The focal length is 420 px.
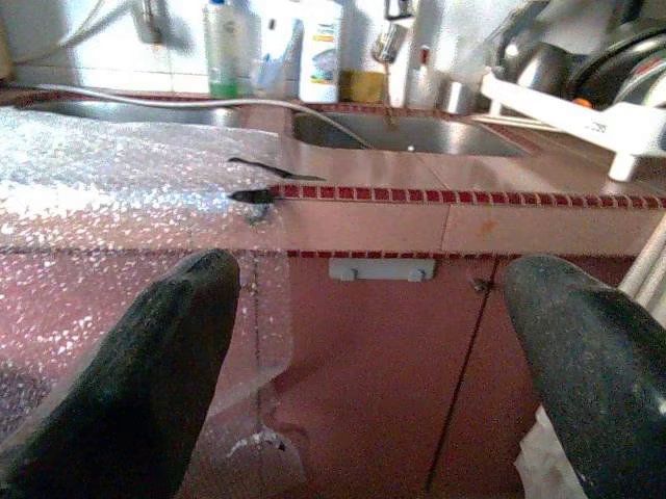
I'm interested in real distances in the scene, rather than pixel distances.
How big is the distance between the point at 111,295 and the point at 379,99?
66.9cm

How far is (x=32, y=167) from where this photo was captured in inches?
15.64

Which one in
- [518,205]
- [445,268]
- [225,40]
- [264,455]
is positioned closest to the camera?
[518,205]

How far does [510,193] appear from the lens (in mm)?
468

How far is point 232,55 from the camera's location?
80.9cm

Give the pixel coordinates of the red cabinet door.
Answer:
(385,355)

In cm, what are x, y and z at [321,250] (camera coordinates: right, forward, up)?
(-0.9, 46.0, -0.6)

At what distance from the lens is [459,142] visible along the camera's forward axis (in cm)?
84.7

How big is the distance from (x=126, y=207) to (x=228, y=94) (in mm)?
510

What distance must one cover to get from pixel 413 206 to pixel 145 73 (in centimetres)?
69.6

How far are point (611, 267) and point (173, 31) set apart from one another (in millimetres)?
860

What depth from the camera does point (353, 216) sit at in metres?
0.44

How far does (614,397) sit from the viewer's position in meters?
0.06

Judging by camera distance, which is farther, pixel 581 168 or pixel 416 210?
pixel 581 168

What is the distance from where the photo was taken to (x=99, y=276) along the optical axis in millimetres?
439

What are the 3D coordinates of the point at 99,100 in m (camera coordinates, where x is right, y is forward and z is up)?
(-0.439, 0.797, 0.277)

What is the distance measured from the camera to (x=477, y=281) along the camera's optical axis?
562 millimetres

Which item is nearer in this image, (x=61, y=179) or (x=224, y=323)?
(x=224, y=323)
